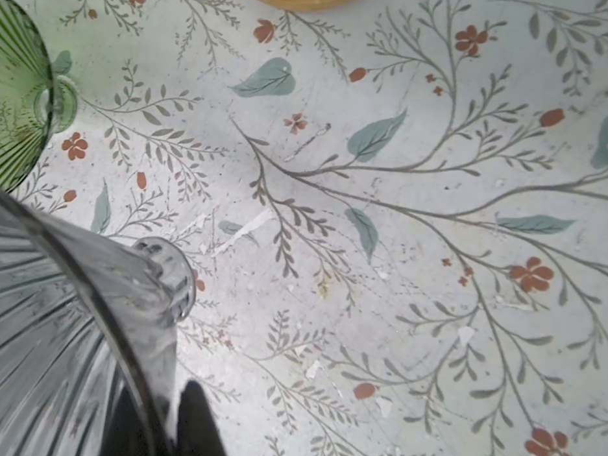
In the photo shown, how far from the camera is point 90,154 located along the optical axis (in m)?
0.240

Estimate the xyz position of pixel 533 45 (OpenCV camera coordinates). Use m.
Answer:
(0.100, -0.081, 0.234)

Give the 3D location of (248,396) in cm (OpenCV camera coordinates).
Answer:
(-3.4, 8.7, 26.3)

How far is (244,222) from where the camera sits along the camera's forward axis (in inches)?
9.72

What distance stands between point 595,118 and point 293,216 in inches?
5.41

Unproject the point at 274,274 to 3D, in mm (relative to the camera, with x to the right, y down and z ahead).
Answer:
(-18, 23, 252)

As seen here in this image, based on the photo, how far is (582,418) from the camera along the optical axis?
0.261m

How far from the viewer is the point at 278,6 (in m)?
0.210

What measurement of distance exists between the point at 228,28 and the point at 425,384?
199mm

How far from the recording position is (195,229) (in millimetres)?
247

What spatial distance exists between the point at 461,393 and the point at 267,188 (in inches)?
5.13

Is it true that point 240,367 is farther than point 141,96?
Yes

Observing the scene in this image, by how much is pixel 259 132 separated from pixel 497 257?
0.125 metres

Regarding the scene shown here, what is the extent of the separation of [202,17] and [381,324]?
17.9 cm

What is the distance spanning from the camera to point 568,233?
248mm

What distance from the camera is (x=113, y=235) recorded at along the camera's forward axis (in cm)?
24.8

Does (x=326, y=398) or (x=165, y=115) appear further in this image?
(x=326, y=398)

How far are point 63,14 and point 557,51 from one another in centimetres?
25.6

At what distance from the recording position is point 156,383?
7.9cm

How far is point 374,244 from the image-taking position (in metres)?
0.249
